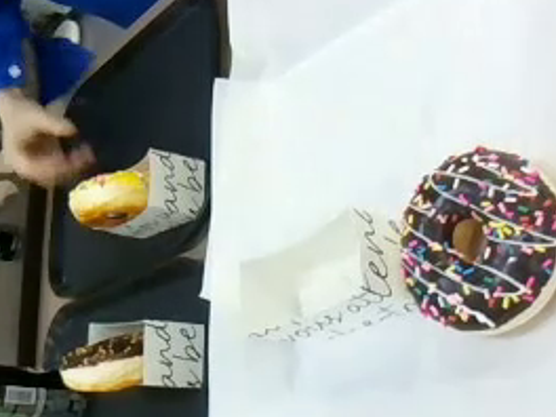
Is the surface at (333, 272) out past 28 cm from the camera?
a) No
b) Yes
b) Yes
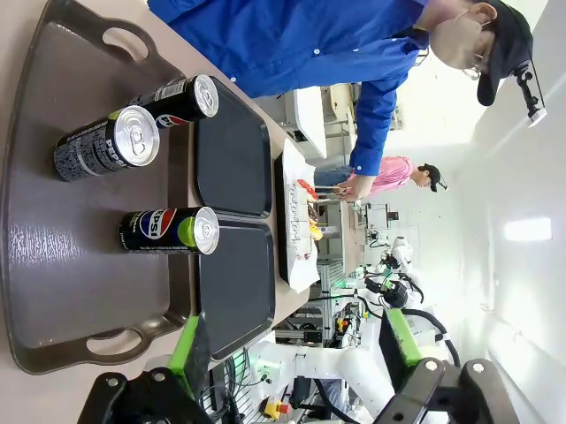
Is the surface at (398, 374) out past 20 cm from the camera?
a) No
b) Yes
a) No
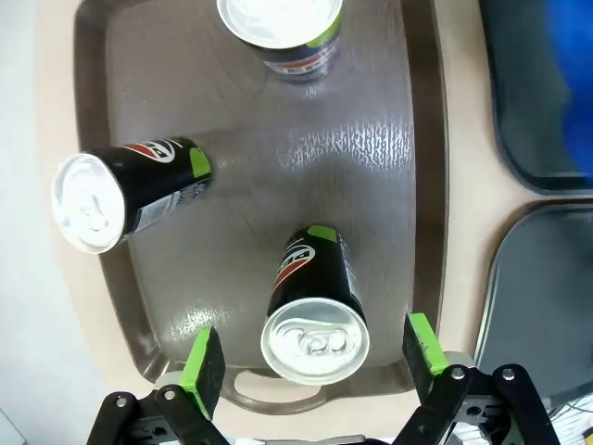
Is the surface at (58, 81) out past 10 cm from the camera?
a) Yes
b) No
a) Yes
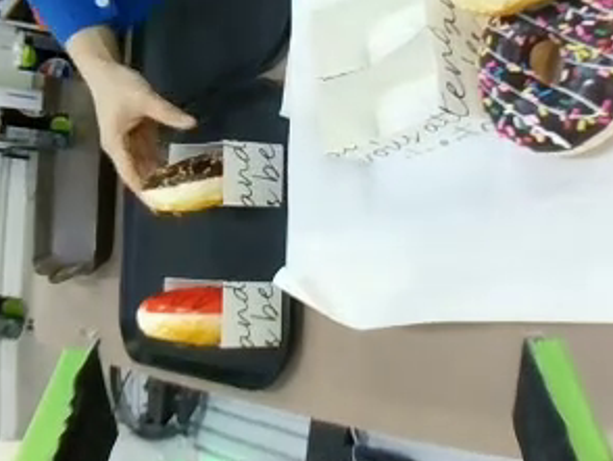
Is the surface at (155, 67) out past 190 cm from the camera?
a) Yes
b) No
b) No
